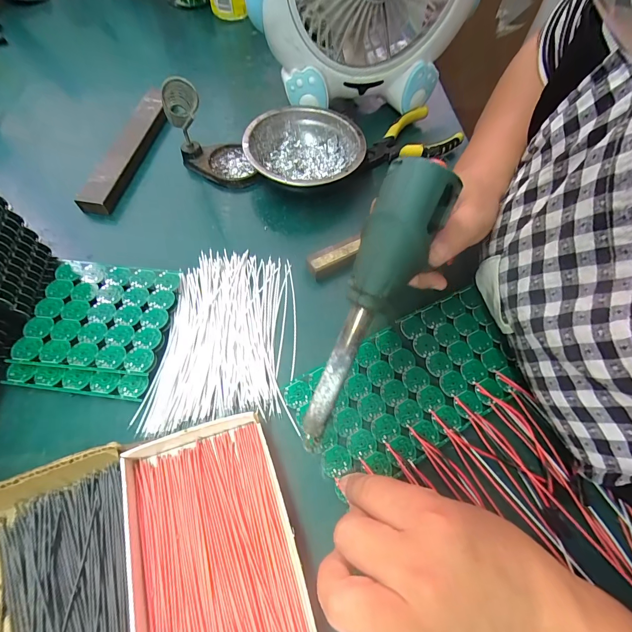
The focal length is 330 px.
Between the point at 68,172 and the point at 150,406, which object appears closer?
the point at 150,406

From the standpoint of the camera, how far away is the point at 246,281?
0.312m

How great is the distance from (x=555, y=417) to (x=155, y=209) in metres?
0.492

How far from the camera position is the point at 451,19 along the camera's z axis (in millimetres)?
352

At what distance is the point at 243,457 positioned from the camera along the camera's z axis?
23.8 centimetres

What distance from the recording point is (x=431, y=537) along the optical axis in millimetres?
154

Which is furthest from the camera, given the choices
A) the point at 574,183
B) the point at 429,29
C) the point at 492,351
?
the point at 429,29

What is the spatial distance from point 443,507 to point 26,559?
0.244m

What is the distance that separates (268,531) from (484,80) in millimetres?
918

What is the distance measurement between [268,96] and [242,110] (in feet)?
0.138

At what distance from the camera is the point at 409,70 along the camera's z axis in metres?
0.380

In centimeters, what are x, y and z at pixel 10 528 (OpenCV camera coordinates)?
(-19.1, 13.3, 20.8)

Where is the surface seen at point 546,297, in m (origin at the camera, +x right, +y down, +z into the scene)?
(0.144, -0.011, 0.207)

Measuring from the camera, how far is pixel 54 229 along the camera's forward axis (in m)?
1.057

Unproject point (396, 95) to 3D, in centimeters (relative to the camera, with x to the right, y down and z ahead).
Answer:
(9.7, -26.6, 40.2)

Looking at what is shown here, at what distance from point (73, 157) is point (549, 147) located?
3.478 ft

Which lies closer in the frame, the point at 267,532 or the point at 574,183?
the point at 574,183

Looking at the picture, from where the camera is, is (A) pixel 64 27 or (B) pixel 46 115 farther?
(B) pixel 46 115

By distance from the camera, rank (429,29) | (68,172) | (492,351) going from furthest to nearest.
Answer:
(68,172) > (429,29) > (492,351)

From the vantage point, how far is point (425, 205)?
0.177 m

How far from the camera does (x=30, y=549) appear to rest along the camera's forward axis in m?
0.202

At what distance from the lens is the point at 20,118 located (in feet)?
2.445

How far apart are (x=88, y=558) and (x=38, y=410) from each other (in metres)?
0.116
